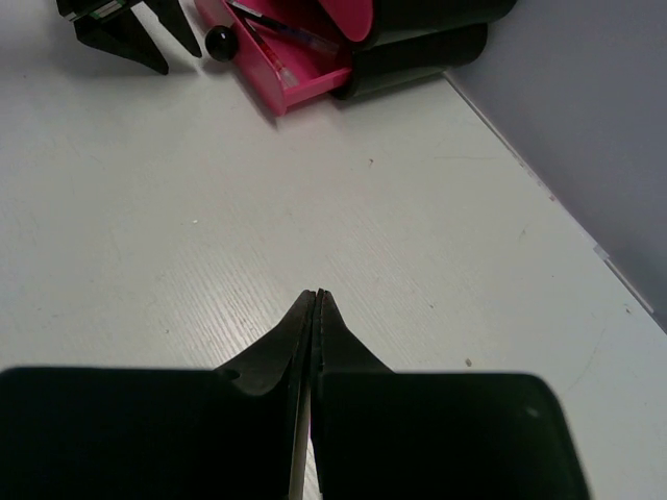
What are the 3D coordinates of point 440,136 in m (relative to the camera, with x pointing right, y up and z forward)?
(0.117, 0.131, 0.448)

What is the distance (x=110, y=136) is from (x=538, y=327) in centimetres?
41.2

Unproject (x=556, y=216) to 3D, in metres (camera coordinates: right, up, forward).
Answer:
(0.245, 0.044, 0.447)

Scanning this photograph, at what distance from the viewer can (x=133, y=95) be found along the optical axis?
35.9cm

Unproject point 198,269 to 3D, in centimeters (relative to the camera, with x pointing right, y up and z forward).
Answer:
(-10.3, -1.0, 31.0)

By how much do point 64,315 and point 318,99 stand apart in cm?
30.0

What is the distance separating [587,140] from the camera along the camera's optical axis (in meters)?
0.42

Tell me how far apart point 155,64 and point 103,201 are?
14.5cm

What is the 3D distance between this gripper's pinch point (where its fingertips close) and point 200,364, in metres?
0.17

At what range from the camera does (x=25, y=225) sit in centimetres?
28.8

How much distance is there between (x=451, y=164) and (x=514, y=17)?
0.17 meters

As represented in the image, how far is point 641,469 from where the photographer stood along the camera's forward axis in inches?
13.57

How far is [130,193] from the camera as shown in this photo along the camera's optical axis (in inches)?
12.60

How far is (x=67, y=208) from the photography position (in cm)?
30.1

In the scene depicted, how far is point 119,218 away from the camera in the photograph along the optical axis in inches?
12.16

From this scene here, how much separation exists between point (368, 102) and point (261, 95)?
116 mm

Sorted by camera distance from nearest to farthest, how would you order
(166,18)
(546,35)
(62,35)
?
(166,18), (62,35), (546,35)

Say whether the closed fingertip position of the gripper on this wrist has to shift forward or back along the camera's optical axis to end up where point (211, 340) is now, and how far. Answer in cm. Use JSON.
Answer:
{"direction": "forward", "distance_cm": 14.1}

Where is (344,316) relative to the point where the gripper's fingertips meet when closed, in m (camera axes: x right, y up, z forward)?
(0.015, -0.031, 0.177)

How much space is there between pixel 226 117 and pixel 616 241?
1.419 feet

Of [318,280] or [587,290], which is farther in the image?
[587,290]

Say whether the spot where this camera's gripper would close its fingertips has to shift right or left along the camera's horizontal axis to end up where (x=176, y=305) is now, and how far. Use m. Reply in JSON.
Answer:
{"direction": "left", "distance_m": 0.107}

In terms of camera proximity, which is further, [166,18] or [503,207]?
[503,207]

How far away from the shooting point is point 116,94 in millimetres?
354

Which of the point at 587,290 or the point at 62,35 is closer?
the point at 62,35

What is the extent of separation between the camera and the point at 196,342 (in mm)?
287

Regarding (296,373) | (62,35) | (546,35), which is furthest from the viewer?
(546,35)
